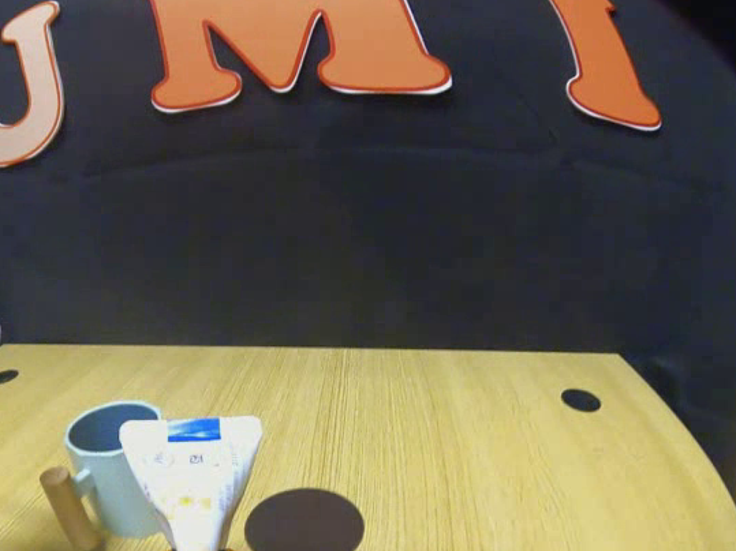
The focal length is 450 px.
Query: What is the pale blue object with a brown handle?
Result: It is a mug.
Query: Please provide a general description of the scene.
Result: A light wood-grained surface holds several items on its left side and has dark round areas on it. Behind it is a black backdrop with large orange letters along the top.
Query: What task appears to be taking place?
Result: The exact task is unclear, but it appears to involve handling items on a tabletop.
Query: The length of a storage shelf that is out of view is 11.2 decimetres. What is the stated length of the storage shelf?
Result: 11.2 decimetres
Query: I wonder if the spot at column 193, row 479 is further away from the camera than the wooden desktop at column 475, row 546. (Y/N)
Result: N
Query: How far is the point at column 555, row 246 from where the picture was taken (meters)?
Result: 0.521 meters
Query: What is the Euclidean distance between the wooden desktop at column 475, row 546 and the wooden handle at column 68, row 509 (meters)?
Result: 0.282 meters
